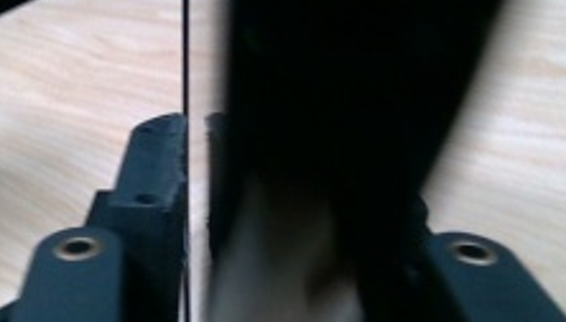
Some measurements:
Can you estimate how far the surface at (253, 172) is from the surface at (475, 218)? 211 millimeters
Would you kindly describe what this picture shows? A close-up view shows dark gripper parts with a large, blurry black shape in front of them, over a pale wood-grain surface.
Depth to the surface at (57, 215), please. 274 millimeters
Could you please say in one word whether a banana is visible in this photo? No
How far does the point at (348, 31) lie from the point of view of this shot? 55 millimeters
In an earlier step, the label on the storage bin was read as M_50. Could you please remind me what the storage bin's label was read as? It was M_50.
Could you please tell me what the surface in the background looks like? It is a light surface with a wood-grain pattern.
